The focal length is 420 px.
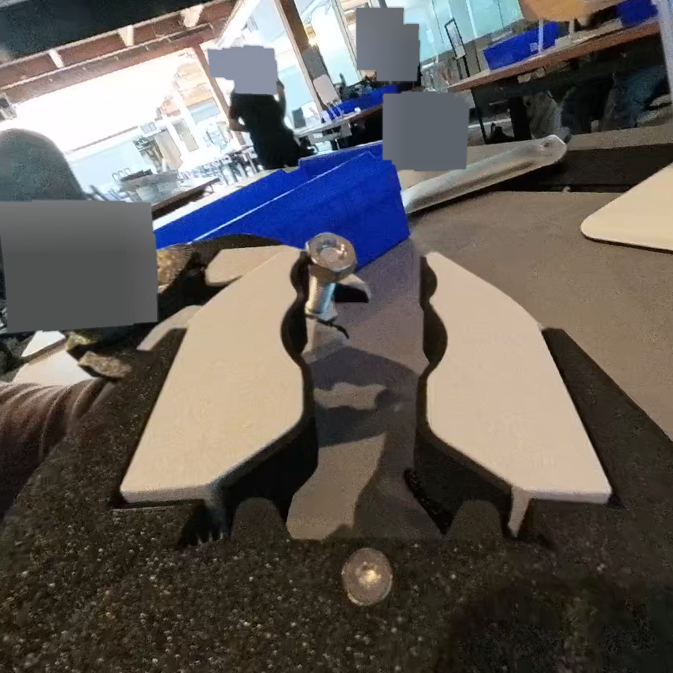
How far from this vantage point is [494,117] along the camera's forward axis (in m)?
4.482

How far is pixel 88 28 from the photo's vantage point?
4.145 m

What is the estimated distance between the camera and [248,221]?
1.123ft

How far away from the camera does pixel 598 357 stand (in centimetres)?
20.4

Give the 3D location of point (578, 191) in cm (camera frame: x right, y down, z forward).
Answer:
(24.1, -14.6, 38.1)

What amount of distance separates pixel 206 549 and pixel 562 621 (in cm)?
4.1

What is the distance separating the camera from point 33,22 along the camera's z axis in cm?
398.0

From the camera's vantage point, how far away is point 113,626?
0.166 feet

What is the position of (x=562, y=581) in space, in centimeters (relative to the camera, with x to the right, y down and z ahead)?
(2.6, 2.7, 5.0)

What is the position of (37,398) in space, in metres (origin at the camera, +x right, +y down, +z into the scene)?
(-0.196, 0.036, 0.303)

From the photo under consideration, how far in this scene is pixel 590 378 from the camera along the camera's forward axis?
0.078 metres

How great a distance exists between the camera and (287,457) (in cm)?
7.3

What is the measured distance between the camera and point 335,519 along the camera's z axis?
19.8cm
